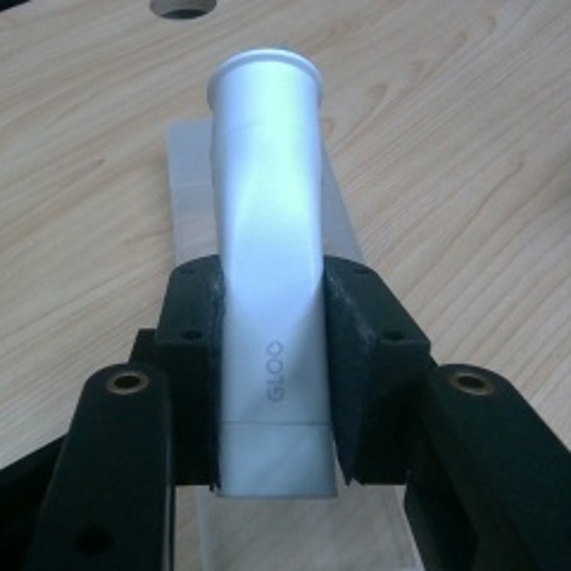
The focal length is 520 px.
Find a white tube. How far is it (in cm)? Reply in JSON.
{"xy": [267, 227], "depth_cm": 10.4}
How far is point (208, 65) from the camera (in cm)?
32.7
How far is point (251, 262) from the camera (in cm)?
10.1
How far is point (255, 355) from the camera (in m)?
0.095
